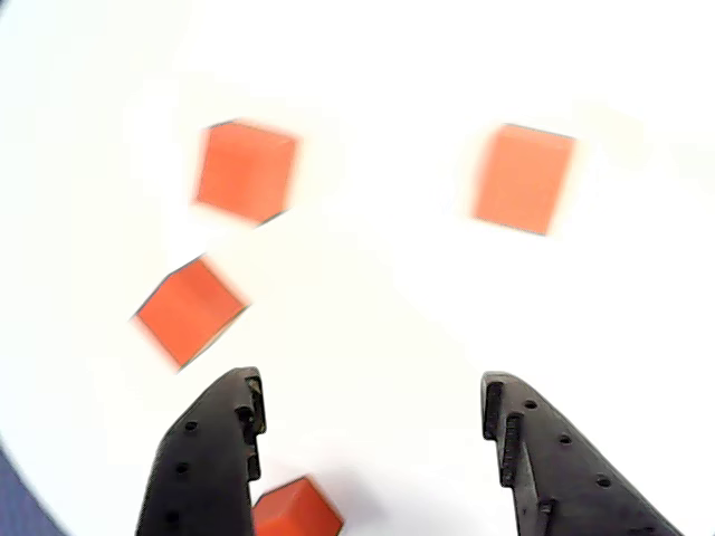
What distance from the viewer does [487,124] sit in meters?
0.169
